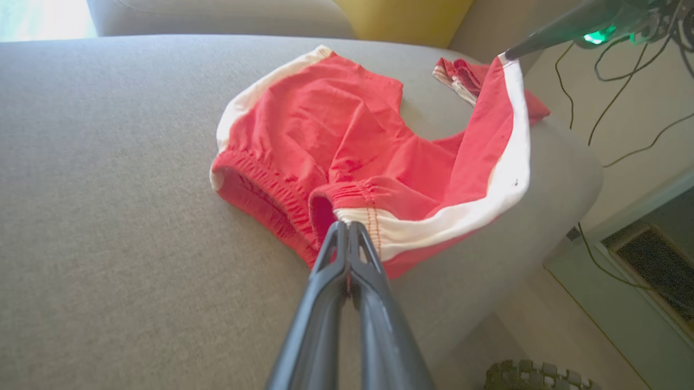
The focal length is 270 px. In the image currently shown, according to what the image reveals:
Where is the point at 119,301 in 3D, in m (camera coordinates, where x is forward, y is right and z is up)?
(0.145, -0.128, -0.064)

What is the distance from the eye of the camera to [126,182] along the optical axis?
18.5 cm

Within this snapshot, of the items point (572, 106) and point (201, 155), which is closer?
point (201, 155)

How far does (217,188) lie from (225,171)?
1.4 centimetres

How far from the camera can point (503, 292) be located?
0.867ft

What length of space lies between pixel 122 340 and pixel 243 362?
6.5cm

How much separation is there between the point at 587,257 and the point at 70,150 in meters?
1.065

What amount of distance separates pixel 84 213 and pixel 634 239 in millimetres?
1014

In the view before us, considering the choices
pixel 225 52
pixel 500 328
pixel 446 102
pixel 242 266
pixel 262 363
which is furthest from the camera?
pixel 500 328

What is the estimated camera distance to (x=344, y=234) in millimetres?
90

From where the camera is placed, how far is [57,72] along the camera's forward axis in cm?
23.7

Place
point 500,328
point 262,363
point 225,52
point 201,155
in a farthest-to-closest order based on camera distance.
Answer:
1. point 500,328
2. point 225,52
3. point 201,155
4. point 262,363

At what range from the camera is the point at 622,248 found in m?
0.651

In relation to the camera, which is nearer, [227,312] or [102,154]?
[227,312]

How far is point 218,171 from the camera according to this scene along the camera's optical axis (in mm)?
189

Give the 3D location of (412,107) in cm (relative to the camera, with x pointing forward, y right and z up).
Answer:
(36.8, 9.2, 11.2)

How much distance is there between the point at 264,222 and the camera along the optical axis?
0.196m

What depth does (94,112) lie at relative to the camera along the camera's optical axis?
0.216 meters

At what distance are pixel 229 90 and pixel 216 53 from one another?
85mm

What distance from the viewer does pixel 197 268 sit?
16.7 cm

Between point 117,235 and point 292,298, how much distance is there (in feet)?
0.387

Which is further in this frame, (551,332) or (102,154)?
(551,332)

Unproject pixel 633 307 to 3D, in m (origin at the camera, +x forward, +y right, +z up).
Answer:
(0.667, 0.773, -0.322)
